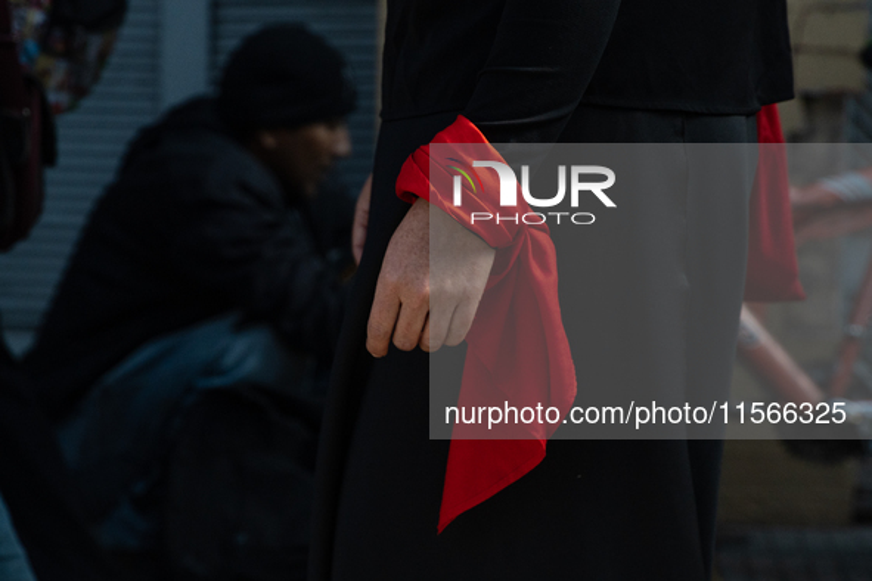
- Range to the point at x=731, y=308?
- 1.55 metres
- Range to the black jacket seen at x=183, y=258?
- 2.41 metres
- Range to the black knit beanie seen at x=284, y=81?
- 2.60 metres
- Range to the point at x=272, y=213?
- 2.48 metres
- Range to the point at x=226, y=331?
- 2.43 metres
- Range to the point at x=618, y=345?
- 1.50 metres
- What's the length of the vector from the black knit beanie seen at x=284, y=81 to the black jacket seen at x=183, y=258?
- 0.39 metres
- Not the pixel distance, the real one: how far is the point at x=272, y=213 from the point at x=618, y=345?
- 1.10 metres
